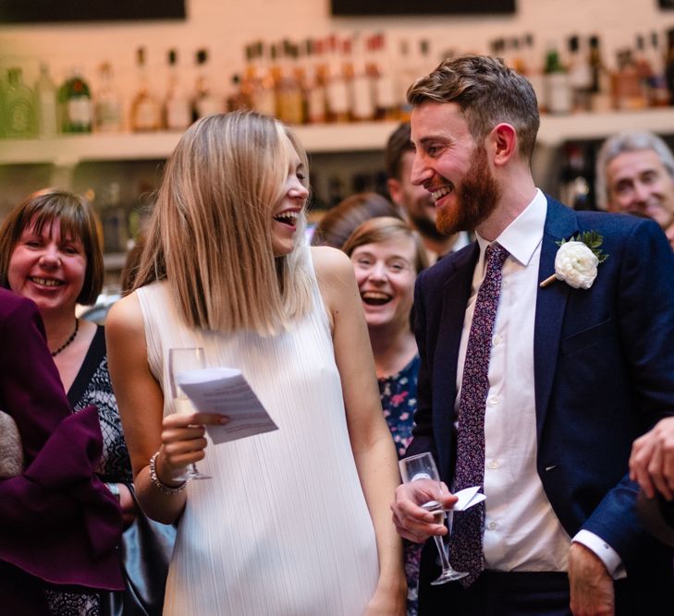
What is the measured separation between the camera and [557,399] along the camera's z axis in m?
2.08

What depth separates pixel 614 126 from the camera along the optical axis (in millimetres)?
5617

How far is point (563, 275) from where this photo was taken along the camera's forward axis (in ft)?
6.96

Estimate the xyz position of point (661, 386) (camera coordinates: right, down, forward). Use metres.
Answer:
(0.62, 0.15, 2.01)

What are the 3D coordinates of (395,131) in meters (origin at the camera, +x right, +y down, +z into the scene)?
(0.23, -0.70, 4.12)

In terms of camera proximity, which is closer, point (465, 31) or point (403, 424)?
point (403, 424)

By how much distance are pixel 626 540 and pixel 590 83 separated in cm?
431

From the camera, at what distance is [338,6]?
5.76 m

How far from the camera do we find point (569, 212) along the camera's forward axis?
89.7 inches

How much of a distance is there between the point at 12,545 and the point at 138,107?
361 cm

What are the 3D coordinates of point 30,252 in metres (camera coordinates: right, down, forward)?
(-0.89, -0.16, 3.02)

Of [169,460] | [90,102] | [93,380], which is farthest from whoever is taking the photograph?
[90,102]

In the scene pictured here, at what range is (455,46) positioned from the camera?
5910 mm

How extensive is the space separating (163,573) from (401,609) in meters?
0.84

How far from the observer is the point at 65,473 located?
2150 mm

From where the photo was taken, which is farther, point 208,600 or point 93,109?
point 93,109

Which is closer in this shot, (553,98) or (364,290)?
(364,290)

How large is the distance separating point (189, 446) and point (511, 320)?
2.41 feet

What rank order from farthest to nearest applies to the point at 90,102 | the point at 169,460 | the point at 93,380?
the point at 90,102, the point at 93,380, the point at 169,460

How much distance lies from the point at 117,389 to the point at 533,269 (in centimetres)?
92

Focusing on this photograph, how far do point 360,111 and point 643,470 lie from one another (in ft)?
12.8

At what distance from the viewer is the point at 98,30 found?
18.2ft

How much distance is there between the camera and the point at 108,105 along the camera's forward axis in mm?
5312
